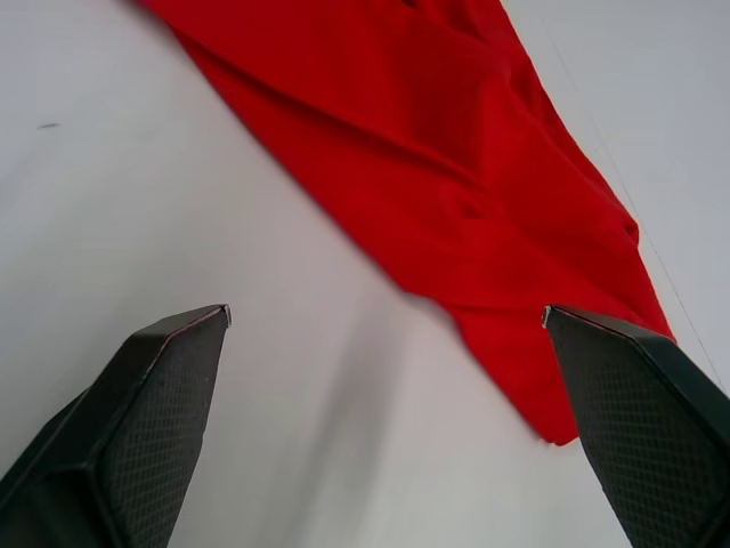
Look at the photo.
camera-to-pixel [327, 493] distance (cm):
13
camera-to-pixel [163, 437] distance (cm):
7
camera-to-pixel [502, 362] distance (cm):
17
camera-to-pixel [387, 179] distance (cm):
18
